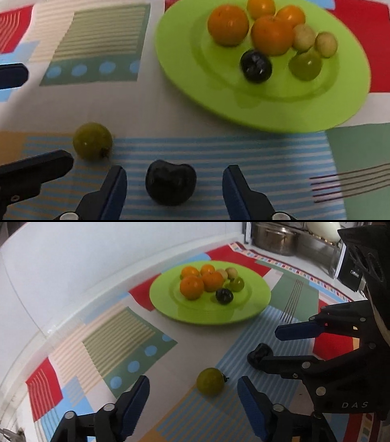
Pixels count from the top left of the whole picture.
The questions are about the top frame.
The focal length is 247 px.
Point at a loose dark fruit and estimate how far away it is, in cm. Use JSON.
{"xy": [171, 182], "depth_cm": 13.5}
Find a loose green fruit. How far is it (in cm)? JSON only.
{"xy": [92, 142], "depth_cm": 15.7}
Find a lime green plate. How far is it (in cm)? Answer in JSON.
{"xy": [343, 85], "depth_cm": 18.2}
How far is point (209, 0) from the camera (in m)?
0.268
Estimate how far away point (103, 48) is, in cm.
25.1
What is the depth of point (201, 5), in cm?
26.4
